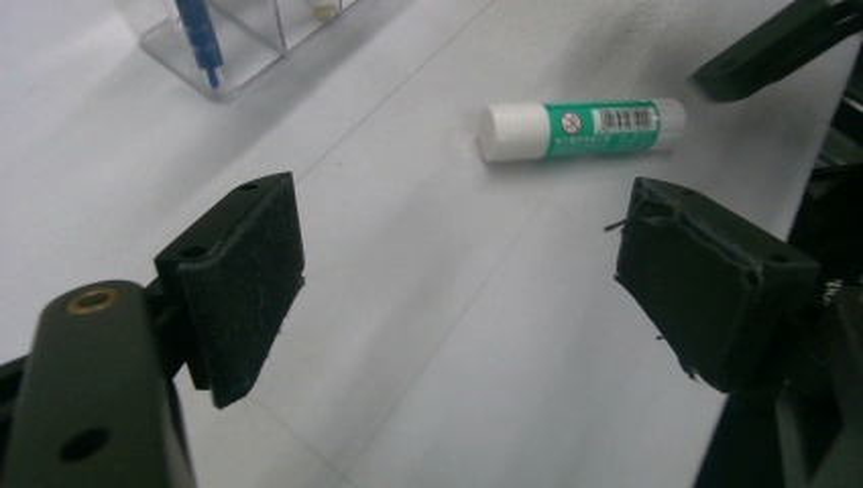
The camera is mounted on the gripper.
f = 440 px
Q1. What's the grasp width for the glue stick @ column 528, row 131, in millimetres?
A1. 23 millimetres

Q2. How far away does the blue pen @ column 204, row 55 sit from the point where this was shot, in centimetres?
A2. 19.1 centimetres

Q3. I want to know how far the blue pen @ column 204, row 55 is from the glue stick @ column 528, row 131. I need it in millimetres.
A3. 145 millimetres

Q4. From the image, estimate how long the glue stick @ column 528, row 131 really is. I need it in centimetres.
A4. 10.1 centimetres

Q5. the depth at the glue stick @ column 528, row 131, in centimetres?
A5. 19.7 centimetres

